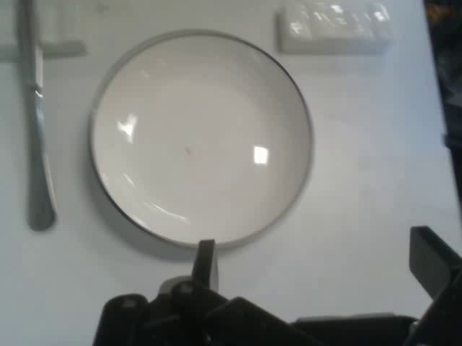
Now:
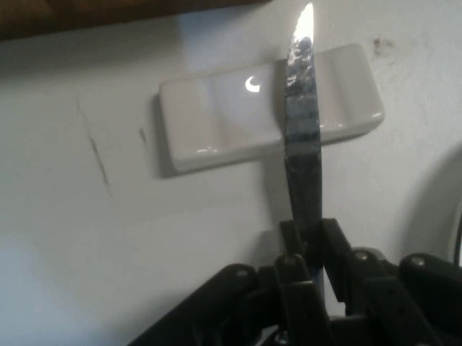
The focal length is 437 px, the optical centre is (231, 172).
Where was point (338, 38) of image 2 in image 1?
[96, 18]
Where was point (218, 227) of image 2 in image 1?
[1, 105]
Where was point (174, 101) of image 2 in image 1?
out of view
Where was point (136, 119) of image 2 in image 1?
out of view
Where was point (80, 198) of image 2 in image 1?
out of view
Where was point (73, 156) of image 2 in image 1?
out of view
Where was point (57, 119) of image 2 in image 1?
out of view
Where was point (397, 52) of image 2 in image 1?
[128, 30]
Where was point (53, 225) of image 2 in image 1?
out of view
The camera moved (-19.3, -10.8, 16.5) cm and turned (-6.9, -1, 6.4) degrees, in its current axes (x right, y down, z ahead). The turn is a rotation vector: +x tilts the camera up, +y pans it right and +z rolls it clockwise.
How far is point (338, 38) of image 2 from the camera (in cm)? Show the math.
Same point in image 1: (96, 18)
Lens distortion: small
With the camera's turn undone = (96, 18) rotated by (6.9, 1, -6.4) degrees = (78, -26)
Disparity in x = 78 - 338 = -260 px
Pixels from centre = 78 - 231 = -153 px
Depth = (focal length · move right - pixels from centre · move ahead) / disparity = (437 · (-19.3) - (-153) · 16.5) / (-260) = (-8434.1 - (-2524.5)) / (-260) = -5909.6 / (-260) = 22.7 cm
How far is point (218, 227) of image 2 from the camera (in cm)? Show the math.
Same point in image 1: (1, 105)
Lens distortion: small
With the camera's turn undone = (1, 105) rotated by (6.9, 1, -6.4) degrees = (-3, 77)
Disparity in x = -3 - 218 = -221 px
Pixels from centre = -3 - 231 = -234 px
Depth = (focal length · move right - pixels from centre · move ahead) / disparity = (437 · (-19.3) - (-234) · 16.5) / (-221) = (-8434.1 - (-3861)) / (-221) = -4573.1 / (-221) = 20.7 cm
